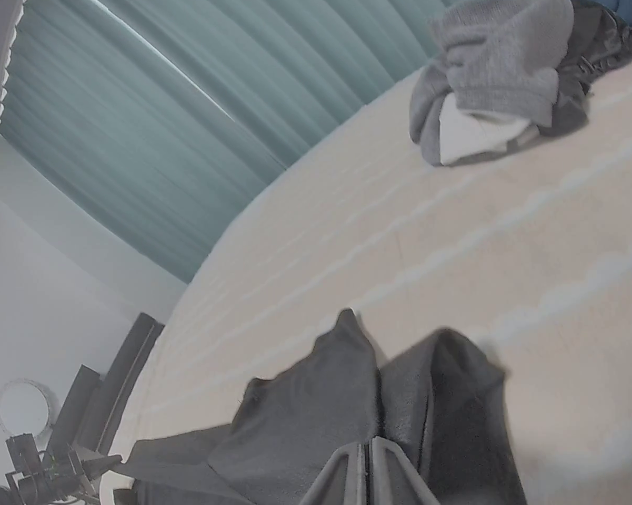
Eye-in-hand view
(1) Distance from camera to the spot at (437, 145): does it exceed 5 inches? (Y/N)
Solution: Y.
(2) Guess how far the spot at (468, 415) is from the lens.
Solution: Roughly 3.6 inches.
(3) Can you tell how far the spot at (117, 208) is from the camera?
Solution: Roughly 82.0 inches.
(4) What's the z-distance of the spot at (438, 364) from the camera?
Solution: Roughly 4.5 inches.
(5) Which of the two, the spot at (172, 145) or the spot at (567, 302), is further from the camera?
Solution: The spot at (172, 145).
(6) Compute the depth of the spot at (565, 178) in camera coordinates.
Solution: Roughly 5.7 inches.
